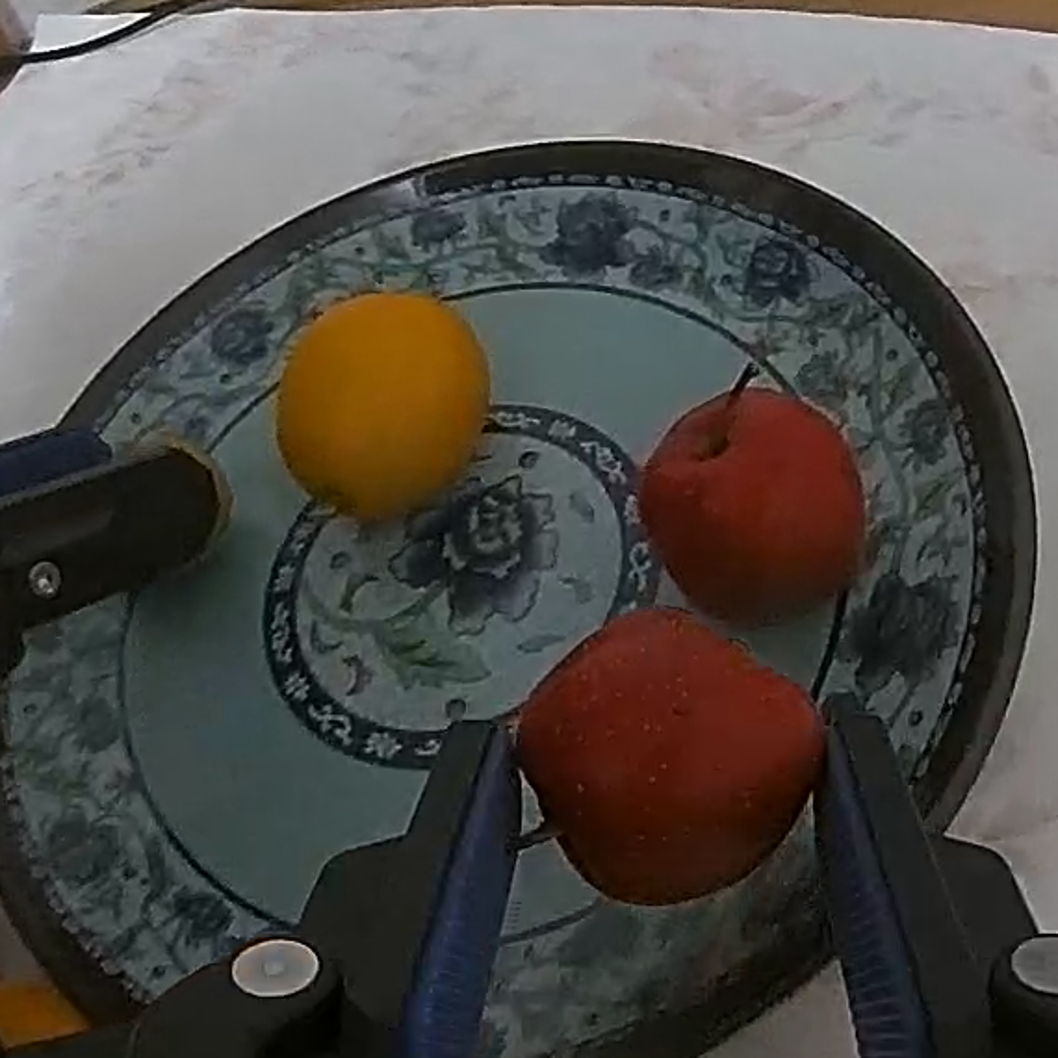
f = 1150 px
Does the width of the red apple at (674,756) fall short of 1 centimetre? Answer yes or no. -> No
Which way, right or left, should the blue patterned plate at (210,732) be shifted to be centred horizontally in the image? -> right
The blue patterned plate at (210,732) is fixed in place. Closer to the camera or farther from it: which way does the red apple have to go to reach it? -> farther
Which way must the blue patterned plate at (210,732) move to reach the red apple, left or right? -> right
